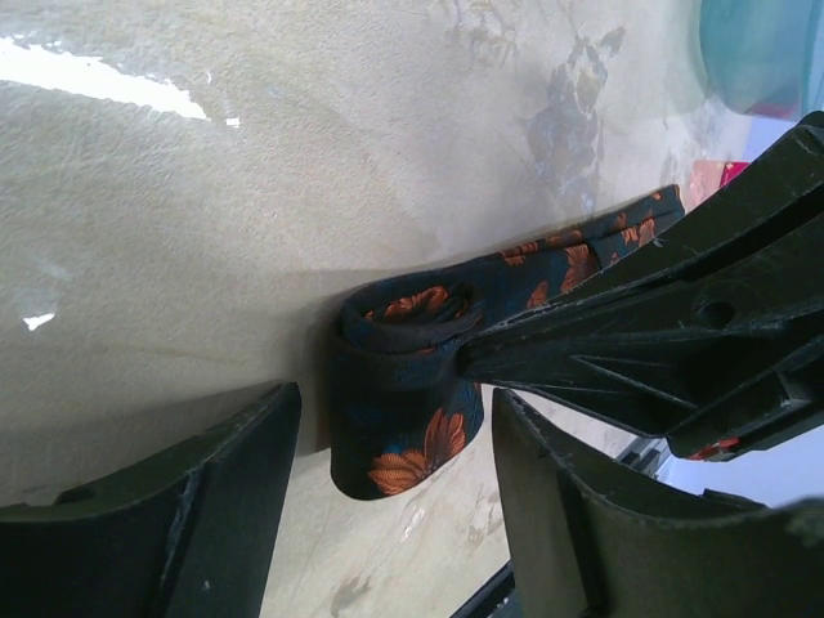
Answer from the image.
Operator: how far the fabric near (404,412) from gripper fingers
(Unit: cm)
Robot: 0.6
